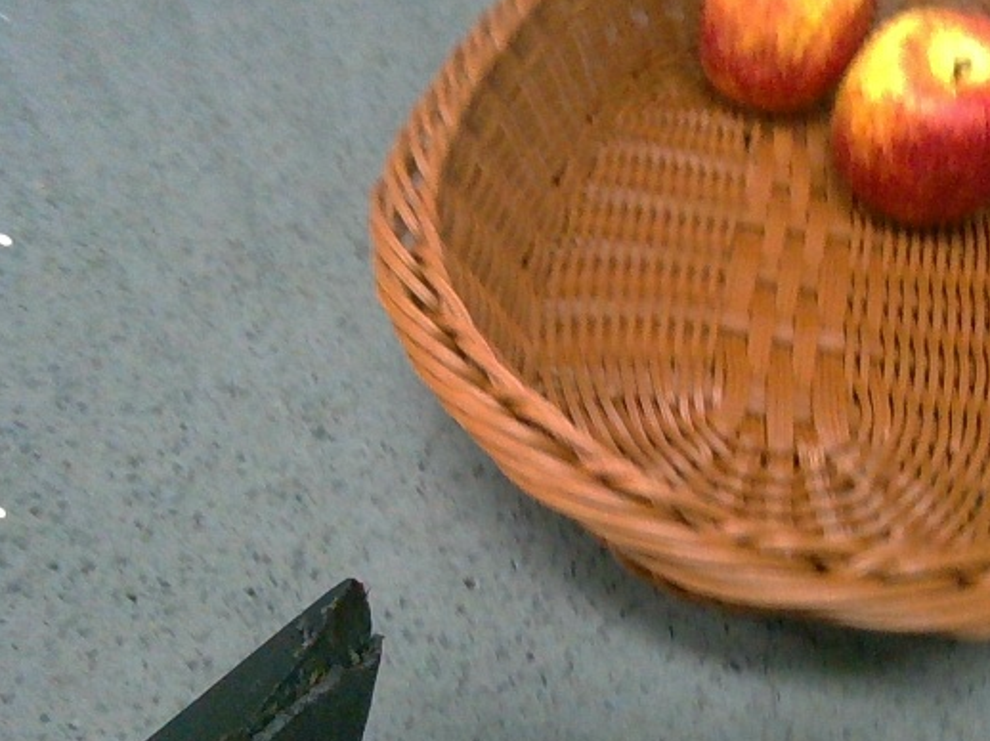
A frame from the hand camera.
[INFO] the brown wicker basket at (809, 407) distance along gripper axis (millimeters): 129
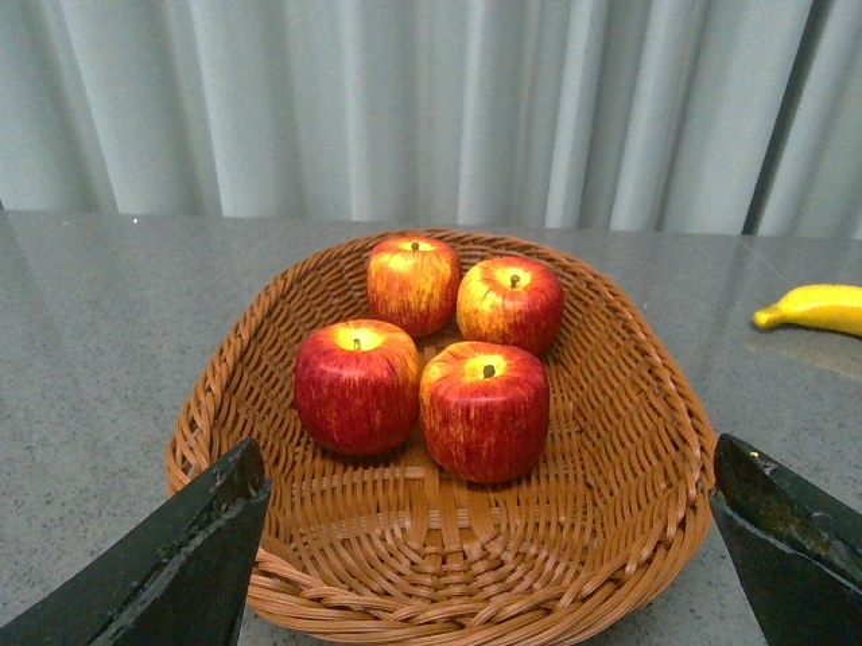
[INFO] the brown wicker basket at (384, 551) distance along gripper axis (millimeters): 83
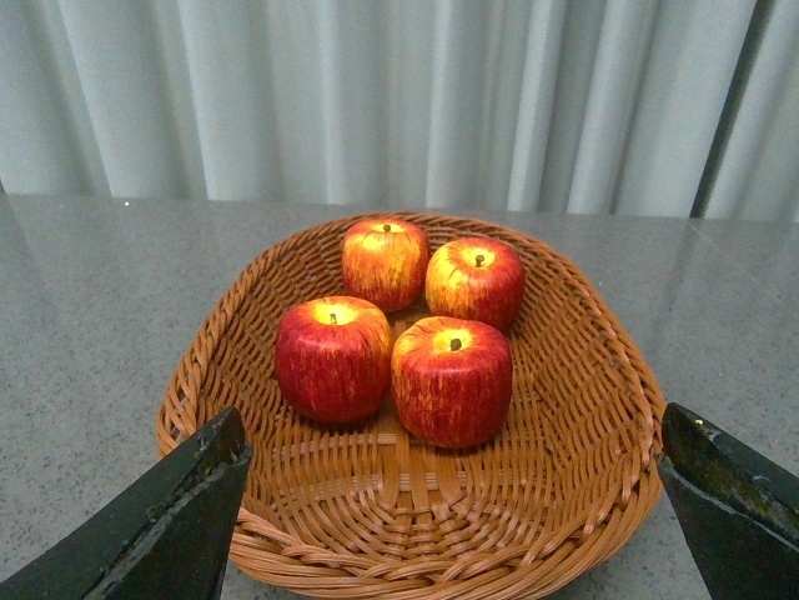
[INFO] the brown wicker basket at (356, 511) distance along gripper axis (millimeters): 83
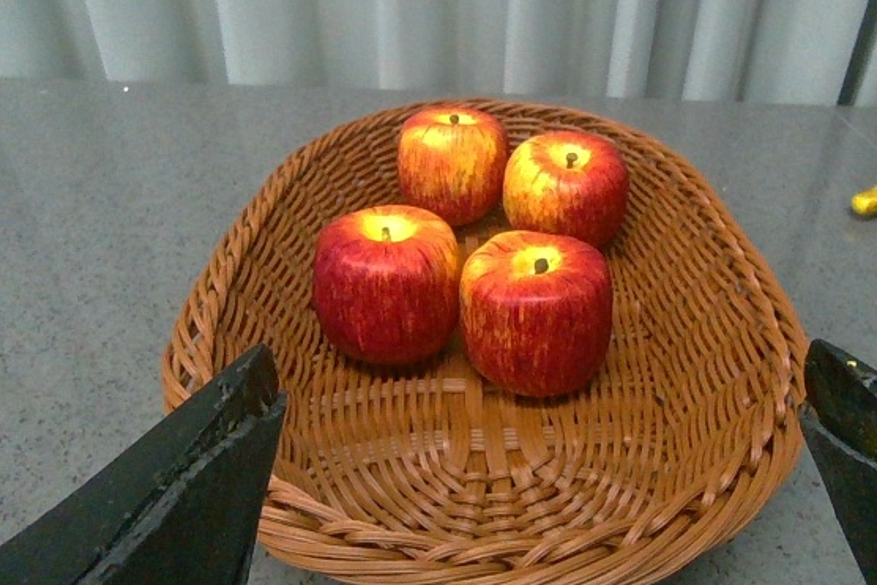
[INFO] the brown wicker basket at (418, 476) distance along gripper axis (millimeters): 82
